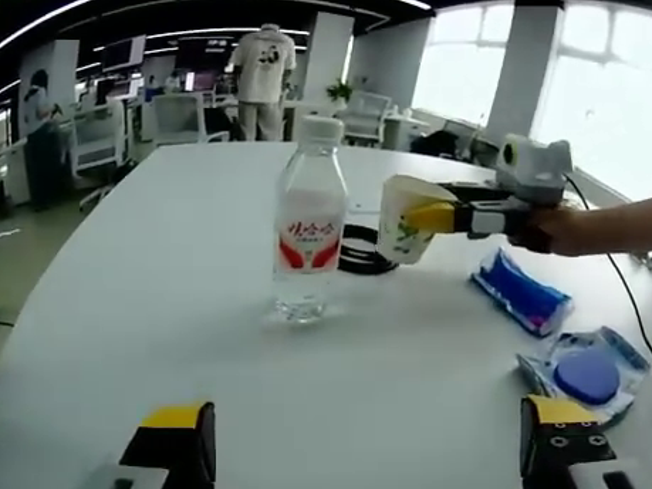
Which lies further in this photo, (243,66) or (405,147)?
(405,147)

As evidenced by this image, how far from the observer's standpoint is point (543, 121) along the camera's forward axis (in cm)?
211.8

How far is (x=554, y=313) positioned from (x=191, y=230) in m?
0.491

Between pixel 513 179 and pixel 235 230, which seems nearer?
pixel 513 179

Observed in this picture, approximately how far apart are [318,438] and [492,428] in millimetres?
137

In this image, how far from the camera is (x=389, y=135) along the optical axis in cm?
327.4

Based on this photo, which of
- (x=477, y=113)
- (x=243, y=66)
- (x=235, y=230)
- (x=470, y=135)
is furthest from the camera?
(x=477, y=113)

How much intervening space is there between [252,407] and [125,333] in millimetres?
145

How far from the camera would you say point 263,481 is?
0.459ft

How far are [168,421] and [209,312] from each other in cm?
19.4

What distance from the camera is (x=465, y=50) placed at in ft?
9.769

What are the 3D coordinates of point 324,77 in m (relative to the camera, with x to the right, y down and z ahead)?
(-0.104, -3.159, 5.063)

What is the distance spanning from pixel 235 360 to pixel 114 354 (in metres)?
0.116

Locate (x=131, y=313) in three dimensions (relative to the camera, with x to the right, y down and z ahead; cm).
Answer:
(-19.6, 6.1, 24.8)

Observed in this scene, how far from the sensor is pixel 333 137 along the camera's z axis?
19.9 cm

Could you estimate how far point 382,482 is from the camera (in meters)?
0.144

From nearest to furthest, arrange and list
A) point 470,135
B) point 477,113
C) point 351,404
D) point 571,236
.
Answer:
point 351,404 → point 571,236 → point 470,135 → point 477,113

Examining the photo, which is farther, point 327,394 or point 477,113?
point 477,113

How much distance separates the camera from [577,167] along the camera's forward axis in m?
1.809

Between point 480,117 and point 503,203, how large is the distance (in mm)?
3404

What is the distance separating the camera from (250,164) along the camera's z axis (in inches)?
27.80

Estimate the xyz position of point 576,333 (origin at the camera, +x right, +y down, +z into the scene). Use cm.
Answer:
(31.0, 10.3, 26.7)

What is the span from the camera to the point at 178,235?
0.385m
